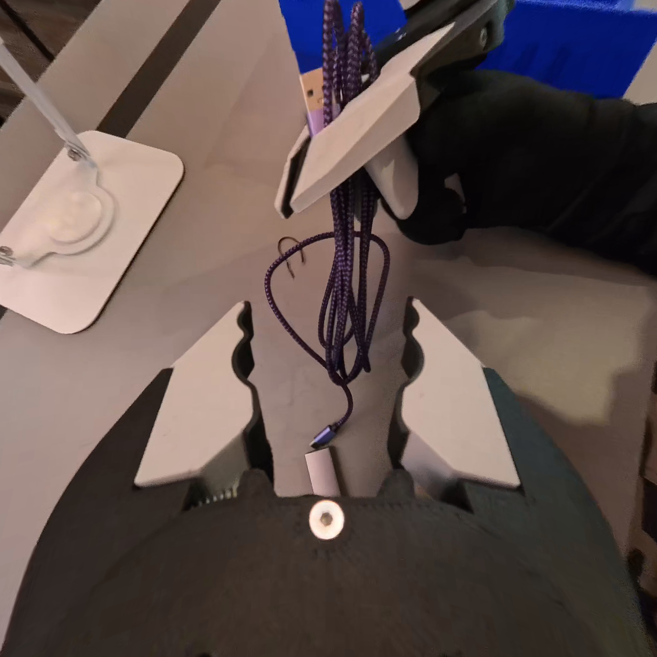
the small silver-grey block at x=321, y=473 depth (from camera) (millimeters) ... 213
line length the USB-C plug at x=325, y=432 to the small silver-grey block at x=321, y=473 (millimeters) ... 30
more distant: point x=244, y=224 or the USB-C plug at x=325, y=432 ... point x=244, y=224
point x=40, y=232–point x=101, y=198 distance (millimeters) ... 75
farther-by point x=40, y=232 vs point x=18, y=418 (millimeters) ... 42
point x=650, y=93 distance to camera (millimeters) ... 274
